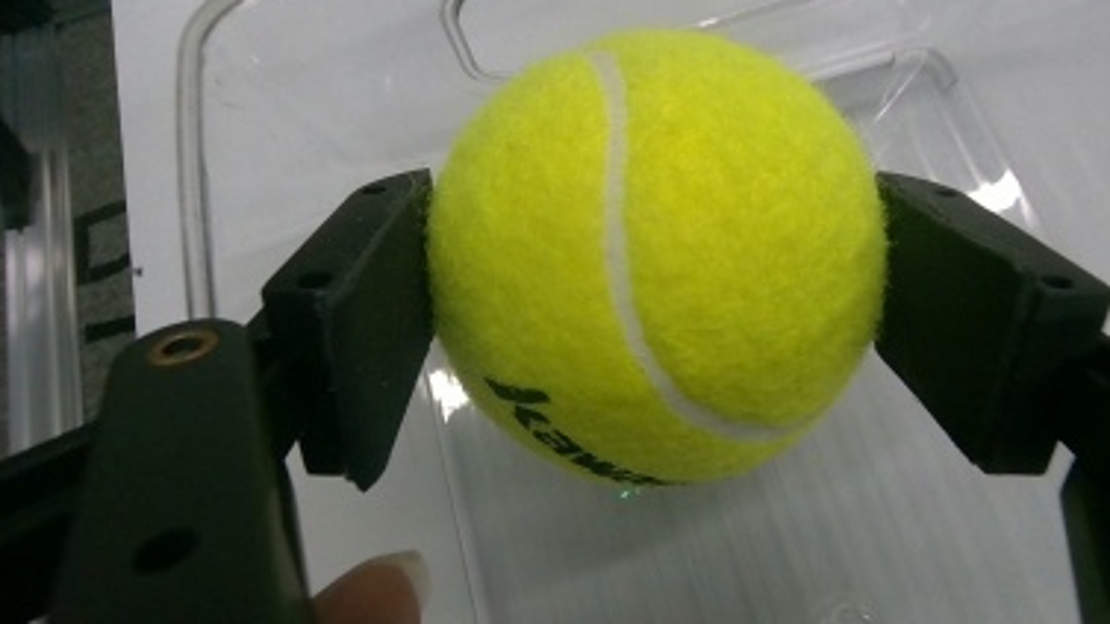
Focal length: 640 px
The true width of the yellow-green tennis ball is 6.7cm.
